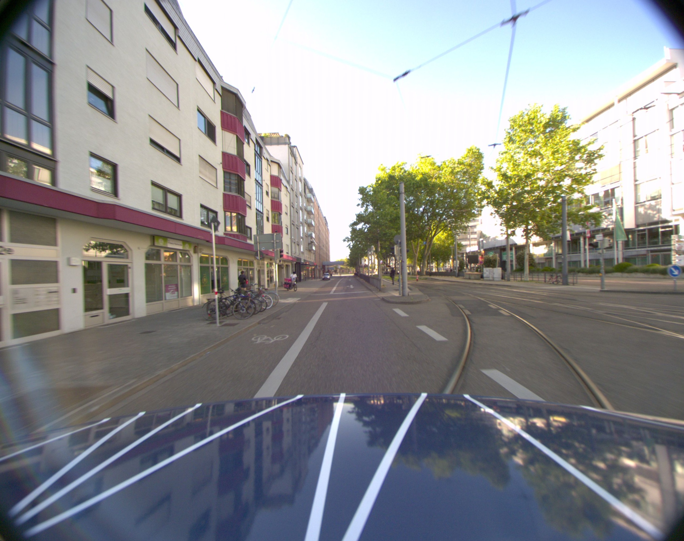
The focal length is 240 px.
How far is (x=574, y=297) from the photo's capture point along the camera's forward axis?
563 inches

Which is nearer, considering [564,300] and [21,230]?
[21,230]

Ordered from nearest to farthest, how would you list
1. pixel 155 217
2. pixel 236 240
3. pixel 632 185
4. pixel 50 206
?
pixel 50 206, pixel 155 217, pixel 236 240, pixel 632 185

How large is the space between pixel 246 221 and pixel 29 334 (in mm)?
14904

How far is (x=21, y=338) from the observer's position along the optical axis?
6029mm

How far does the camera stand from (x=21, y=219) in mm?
6085

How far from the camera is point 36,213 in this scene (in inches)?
233

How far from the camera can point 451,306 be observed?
39.2 ft

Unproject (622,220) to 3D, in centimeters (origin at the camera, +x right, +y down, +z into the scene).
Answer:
(4004, -758, 3451)

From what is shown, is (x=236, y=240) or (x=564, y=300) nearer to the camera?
(x=564, y=300)

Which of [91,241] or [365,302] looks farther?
[365,302]

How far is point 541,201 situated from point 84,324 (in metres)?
31.9

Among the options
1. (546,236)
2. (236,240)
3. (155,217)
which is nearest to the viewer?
(155,217)

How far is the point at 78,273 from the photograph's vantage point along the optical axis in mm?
7324

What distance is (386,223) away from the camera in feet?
64.6

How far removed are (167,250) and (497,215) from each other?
79.8 ft

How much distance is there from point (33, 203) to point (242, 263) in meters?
13.6

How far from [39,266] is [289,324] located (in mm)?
6832

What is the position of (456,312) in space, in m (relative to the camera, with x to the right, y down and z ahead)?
(4.82, 1.68, 10.23)

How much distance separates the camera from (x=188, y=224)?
12.5m

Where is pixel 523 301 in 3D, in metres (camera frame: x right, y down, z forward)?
(9.99, 1.55, 13.36)

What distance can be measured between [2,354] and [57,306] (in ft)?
4.92

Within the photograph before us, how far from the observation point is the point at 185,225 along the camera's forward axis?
40.3 ft
